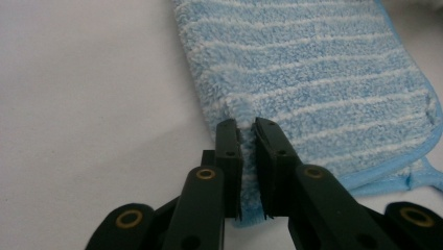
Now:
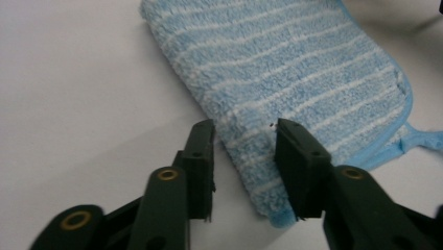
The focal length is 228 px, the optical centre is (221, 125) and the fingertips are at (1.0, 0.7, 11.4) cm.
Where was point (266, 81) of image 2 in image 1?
[273, 74]
